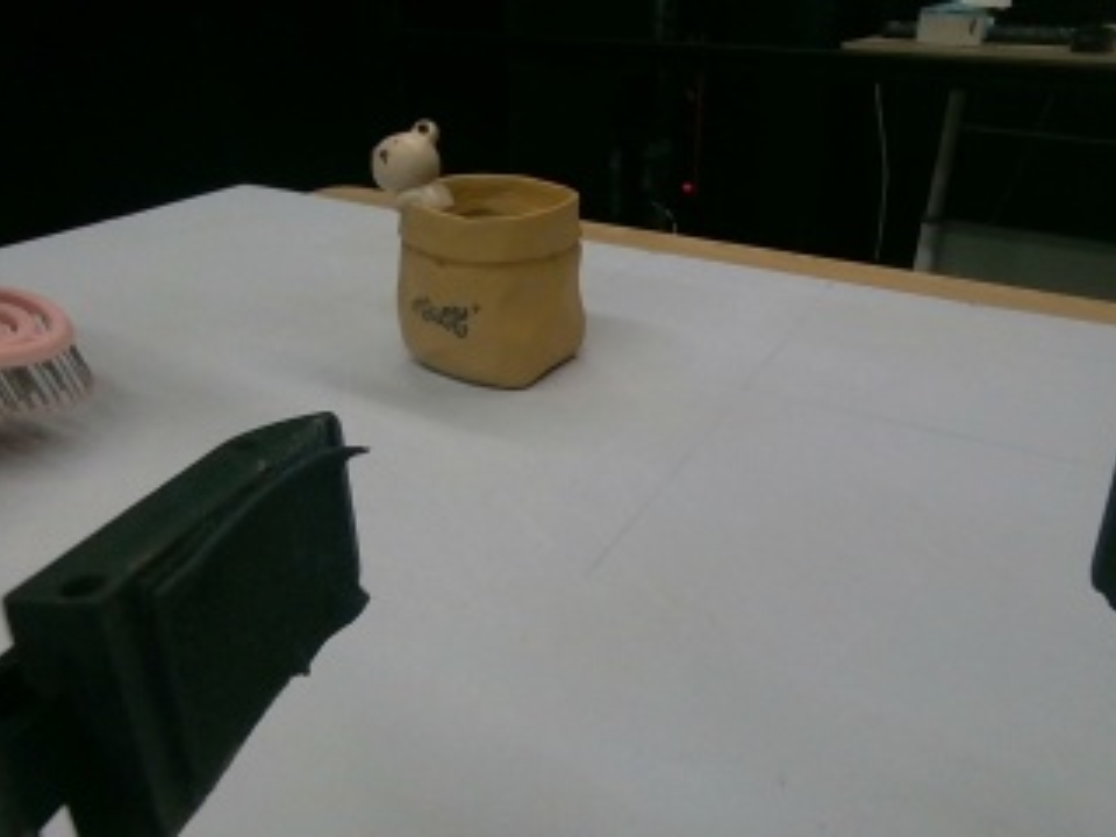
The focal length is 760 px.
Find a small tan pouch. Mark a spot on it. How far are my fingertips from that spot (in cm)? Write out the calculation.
Where the fingertips would meet: at (721, 462), depth ~ 11.2 cm
Small tan pouch: at (493, 277), depth ~ 30.7 cm
Forward = object depth - fingertip depth = 30.7 - 11.2 = 19.5 cm
Right of the fingertips ~ -7.7 cm
Down from the fingertips ~ -6.4 cm
Straight-line distance = sqrt(forward**2 + right**2 + down**2) = sqrt(19.5**2 + (-7.7)**2 + (-6.4)**2) = 21.9 cm
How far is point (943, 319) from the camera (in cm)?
40.5
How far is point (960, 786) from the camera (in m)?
0.17
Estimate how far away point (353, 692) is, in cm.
19.4
